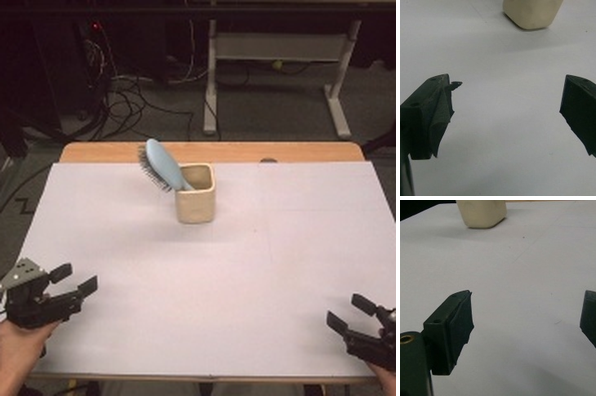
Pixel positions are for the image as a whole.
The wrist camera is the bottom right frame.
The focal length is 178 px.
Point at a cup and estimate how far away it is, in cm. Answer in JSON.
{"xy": [481, 213], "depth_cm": 34.4}
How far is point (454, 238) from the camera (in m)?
0.362
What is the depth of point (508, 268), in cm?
24.0
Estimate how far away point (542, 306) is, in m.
0.178
